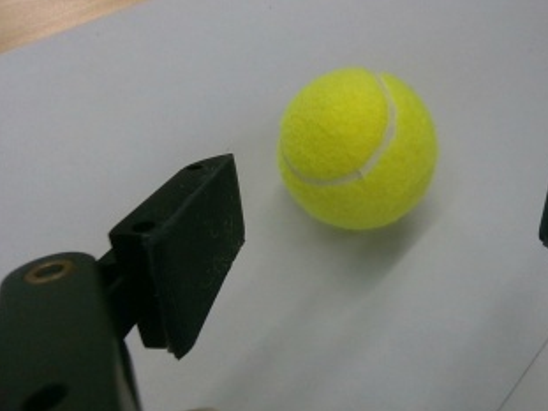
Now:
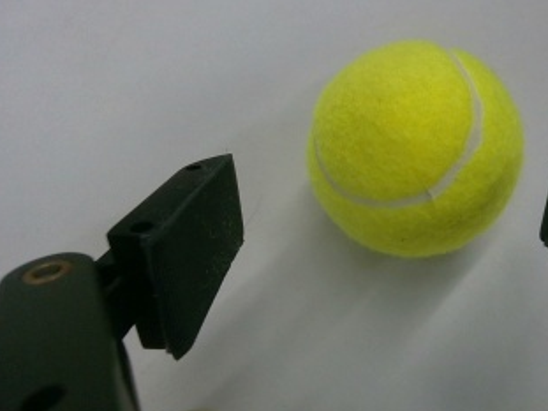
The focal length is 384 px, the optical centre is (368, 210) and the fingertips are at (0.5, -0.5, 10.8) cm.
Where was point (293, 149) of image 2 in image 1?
[271, 157]
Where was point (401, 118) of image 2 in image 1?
[336, 120]
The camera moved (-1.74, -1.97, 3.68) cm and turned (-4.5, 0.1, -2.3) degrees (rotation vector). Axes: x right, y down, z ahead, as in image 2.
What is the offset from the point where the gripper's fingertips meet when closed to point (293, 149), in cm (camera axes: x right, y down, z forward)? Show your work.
Same point in image 1: (271, 157)
Lens distortion: small
Without the rotation = (271, 157) rotated by (4.5, -0.1, 2.3) degrees = (272, 122)
Disparity in y = 122 - 149 = -27 px
Pixels from centre = 122 - 210 = -88 px
Depth = (focal length * move down - pixels from centre * move ahead) / disparity = (384 * (-1.97) - (-88) * 3.68) / (-27) = (-756.48 - (-323.84)) / (-27) = -432.64 / (-27) = 16.0 cm
Right of the camera = (x - centre x) * depth / focal length = (293 - 368) * 16.0 / 384 = -3.1 cm
Down from the camera = (y - centre y) * depth / focal length = (149 - 210) * 16.0 / 384 = -2.5 cm
From the fingertips = (right, down, depth) - fingertips = (-3.1, -2.5, 16.0) - (0.5, -0.5, 10.8) = (-3.6, -2.0, 5.2) cm
Between the fingers? no
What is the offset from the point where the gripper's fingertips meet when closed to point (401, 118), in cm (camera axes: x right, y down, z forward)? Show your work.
Same point in image 1: (336, 120)
Lens distortion: small
Without the rotation = (336, 120) rotated by (4.5, -0.1, 2.3) degrees = (339, 86)
Disparity in x = 339 - 401 = -62 px
Pixels from centre = 339 - 368 = -29 px
Depth = (focal length * move right - pixels from centre * move ahead) / disparity = (384 * (-1.74) - (-29) * 3.68) / (-62) = (-668.16 - (-106.72)) / (-62) = -561.44 / (-62) = 9.1 cm
Right of the camera = (x - centre x) * depth / focal length = (401 - 368) * 9.1 / 384 = 0.8 cm
Down from the camera = (y - centre y) * depth / focal length = (118 - 210) * 9.1 / 384 = -2.2 cm
From the fingertips = (right, down, depth) - fingertips = (0.8, -2.2, 9.1) - (0.5, -0.5, 10.8) = (0.3, -1.7, -1.7) cm
Between the fingers? no
